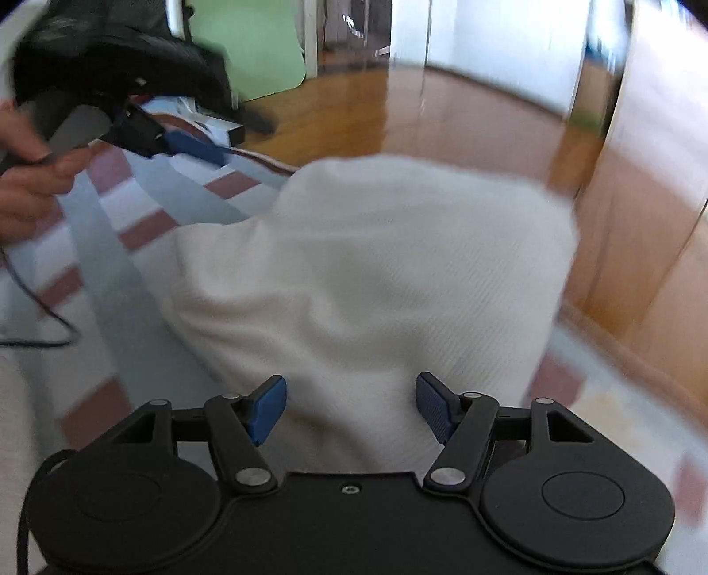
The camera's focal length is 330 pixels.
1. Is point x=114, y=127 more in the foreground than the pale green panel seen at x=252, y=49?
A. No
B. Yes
B. Yes
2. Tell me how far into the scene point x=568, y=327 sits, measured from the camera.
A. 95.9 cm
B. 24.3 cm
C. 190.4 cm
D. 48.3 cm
B. 24.3 cm
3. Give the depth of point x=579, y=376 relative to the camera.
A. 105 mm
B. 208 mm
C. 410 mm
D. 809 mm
B. 208 mm
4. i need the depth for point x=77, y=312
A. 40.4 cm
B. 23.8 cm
B. 23.8 cm
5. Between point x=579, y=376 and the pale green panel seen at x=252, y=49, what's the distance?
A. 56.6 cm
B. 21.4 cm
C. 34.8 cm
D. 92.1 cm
D. 92.1 cm
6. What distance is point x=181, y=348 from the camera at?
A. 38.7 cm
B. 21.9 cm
B. 21.9 cm
